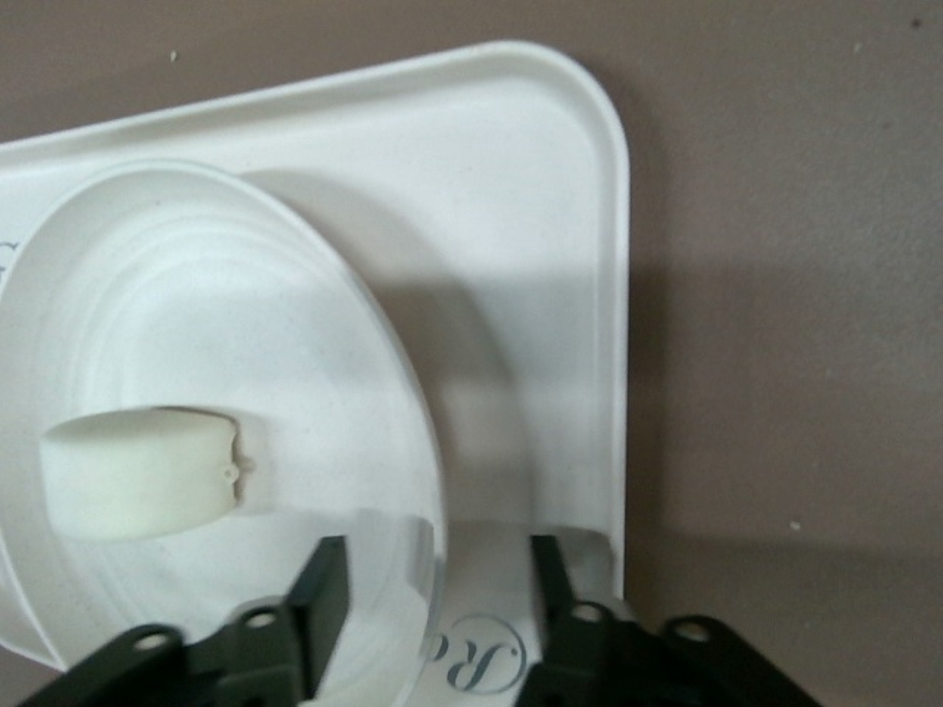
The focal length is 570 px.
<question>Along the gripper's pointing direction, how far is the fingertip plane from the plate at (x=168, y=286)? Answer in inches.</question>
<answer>Roughly 1.6 inches.</answer>
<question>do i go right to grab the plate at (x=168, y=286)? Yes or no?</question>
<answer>No.</answer>
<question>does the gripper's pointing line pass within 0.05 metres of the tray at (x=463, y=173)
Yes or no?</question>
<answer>No.</answer>
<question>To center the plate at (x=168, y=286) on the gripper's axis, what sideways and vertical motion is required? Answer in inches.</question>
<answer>Left 3.7 inches, then up 3.1 inches.</answer>
